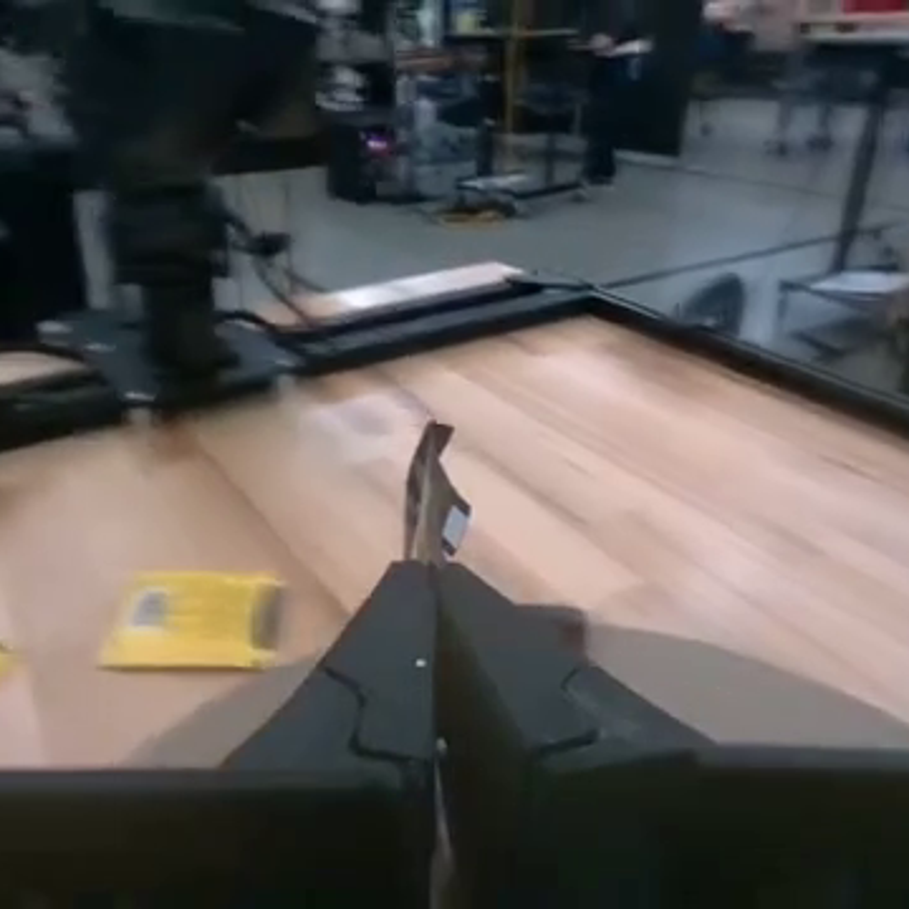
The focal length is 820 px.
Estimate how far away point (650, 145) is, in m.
4.866
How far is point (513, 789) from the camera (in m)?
0.067
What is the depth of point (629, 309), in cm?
69.9
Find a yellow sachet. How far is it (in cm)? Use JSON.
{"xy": [195, 622], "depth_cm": 36.8}
